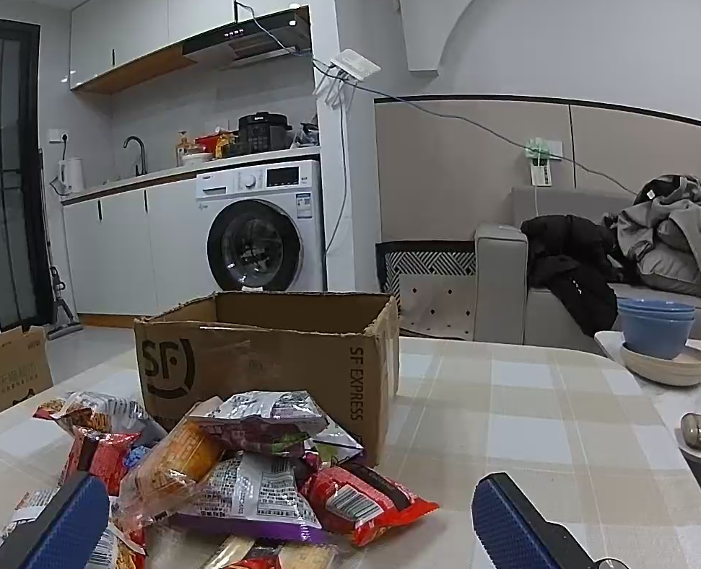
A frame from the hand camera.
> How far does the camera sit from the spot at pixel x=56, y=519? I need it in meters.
It's about 0.07 meters away.
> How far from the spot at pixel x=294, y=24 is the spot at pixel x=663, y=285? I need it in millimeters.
Around 2239 millimeters.
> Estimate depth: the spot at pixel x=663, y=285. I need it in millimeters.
About 1512 millimeters from the camera.
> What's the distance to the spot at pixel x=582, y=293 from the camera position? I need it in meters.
Roughly 1.49 meters from the viewpoint.
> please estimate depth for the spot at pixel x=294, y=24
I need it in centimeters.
Roughly 220 centimeters.
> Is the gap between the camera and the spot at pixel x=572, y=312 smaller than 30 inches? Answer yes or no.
no
